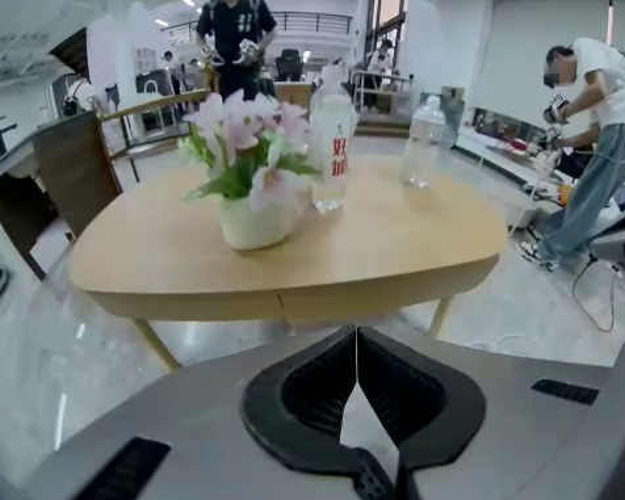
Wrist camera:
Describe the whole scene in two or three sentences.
A light wooden table with rounded sides stands in a bright indoor room, with pale pink flowers in a whitish pot and two clear plastic bottles on top. Black gripper fingers are in the foreground. Several people are in the background, including one in a dark shirt and one in a white top and jeans leaning over on the right.
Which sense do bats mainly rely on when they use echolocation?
Hearing
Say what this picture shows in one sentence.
A gripper faces a light wooden table holding a pot of pink flowers and two clear bottles, with people in the room behind it.
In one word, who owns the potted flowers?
Unknown
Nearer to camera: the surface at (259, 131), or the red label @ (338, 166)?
The surface at (259, 131).
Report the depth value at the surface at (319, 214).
Approx. 340 millimetres.
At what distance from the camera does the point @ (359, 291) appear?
Approx. 250 millimetres.
